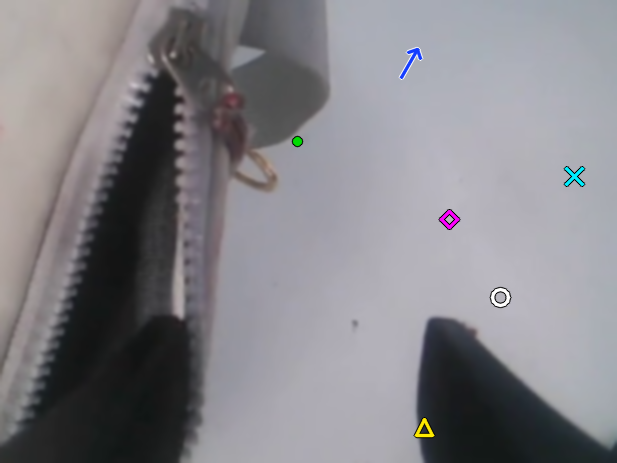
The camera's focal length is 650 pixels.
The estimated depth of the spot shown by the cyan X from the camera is 425 mm.
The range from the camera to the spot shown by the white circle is 382 mm.
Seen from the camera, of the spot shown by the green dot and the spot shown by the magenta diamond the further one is the spot shown by the magenta diamond.
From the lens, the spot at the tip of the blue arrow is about 358 mm away.
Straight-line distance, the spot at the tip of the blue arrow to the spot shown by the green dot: 98 mm.
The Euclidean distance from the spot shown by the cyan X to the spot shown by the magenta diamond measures 115 mm.
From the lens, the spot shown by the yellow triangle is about 118 mm away.
